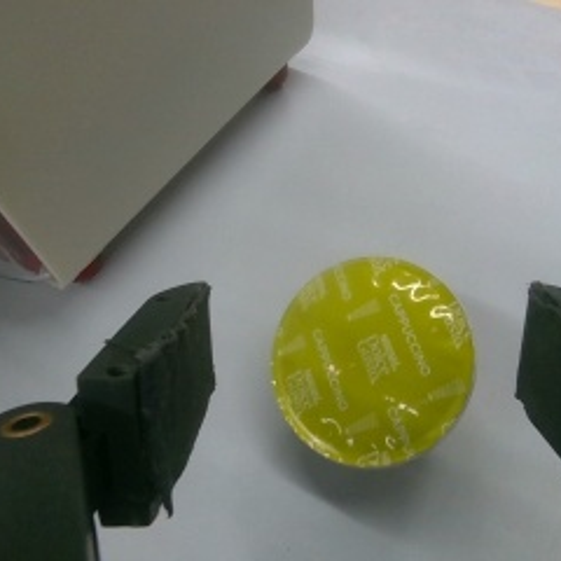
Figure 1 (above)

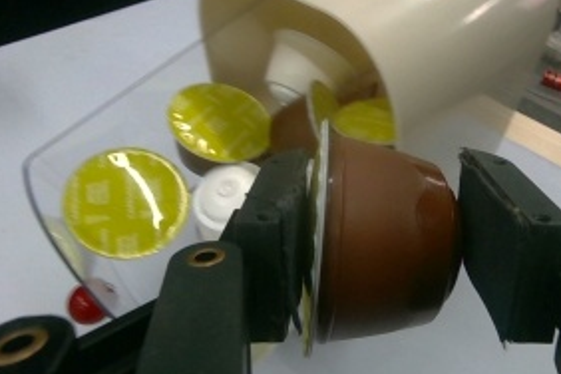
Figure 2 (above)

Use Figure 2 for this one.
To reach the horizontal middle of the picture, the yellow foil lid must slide right.
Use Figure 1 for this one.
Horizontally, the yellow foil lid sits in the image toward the right.
